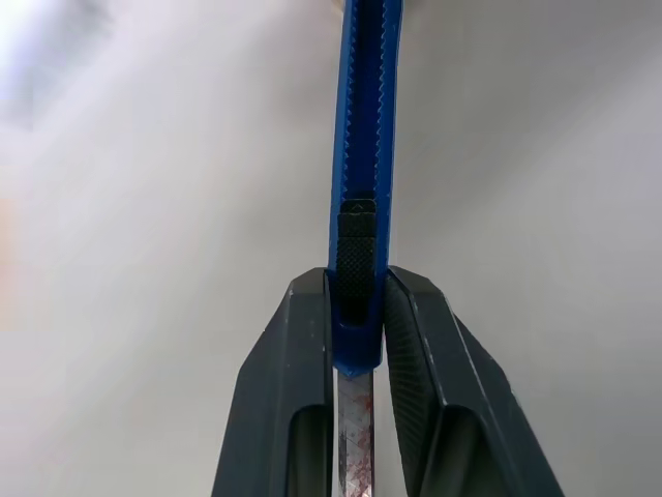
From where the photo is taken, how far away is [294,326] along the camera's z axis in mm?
70

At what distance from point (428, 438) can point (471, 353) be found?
0.049 feet

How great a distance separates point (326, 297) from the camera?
7.8cm

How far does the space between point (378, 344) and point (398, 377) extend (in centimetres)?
1.4

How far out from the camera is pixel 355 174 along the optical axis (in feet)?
0.309

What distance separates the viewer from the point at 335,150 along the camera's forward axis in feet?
0.313

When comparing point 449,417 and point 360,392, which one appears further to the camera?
point 360,392

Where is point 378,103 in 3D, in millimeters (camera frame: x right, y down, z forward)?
(11, -34, 94)

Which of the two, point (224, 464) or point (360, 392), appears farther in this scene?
point (360, 392)

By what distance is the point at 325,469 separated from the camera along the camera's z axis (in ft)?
0.204

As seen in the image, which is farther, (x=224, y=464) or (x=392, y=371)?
(x=392, y=371)

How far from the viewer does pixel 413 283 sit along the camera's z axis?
0.083 m

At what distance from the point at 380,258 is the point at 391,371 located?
0.024 m

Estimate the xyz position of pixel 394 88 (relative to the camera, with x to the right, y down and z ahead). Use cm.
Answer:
(1.5, -3.8, 9.5)

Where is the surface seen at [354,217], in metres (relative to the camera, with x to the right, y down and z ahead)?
(0.005, -0.007, 0.091)

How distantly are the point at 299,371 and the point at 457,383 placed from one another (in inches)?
0.95

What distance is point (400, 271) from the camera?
0.298 ft

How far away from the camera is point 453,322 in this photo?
2.80 inches

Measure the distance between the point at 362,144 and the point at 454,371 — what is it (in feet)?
0.180

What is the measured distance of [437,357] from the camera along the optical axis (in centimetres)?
6.5

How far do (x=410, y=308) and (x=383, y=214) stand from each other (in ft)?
0.086
